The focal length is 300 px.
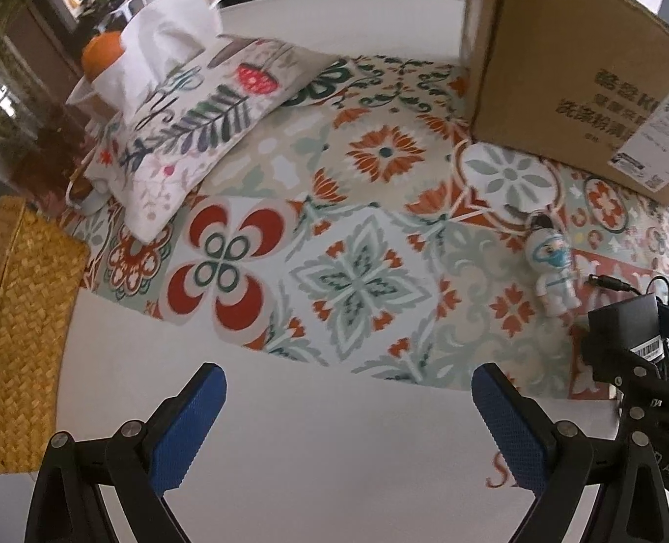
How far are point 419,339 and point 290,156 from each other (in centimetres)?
15.9

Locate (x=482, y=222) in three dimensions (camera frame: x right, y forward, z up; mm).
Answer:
(95, 176, 32)

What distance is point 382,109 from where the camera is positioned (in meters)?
0.223

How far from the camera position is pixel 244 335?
0.176m

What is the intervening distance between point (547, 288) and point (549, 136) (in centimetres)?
11.4

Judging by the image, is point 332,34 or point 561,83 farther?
point 332,34

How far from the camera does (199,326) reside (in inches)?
7.18

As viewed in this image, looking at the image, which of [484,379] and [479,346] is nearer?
[484,379]

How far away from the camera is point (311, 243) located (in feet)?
0.616

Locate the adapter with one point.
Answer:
[625, 328]

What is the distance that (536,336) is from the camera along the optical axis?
147 millimetres

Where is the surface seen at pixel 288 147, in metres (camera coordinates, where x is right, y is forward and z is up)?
(-0.037, 0.222, 0.098)

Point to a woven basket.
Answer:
(13, 330)

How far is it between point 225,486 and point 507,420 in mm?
167

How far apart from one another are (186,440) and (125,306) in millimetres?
175

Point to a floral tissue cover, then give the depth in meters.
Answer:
(195, 124), 0.184 meters

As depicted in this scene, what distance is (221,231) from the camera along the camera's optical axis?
0.204 metres

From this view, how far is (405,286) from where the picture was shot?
170 mm

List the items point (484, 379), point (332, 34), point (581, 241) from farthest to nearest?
1. point (332, 34)
2. point (581, 241)
3. point (484, 379)

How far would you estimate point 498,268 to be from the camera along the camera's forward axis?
16.4 cm

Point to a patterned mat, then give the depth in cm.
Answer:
[367,222], 18.7 cm
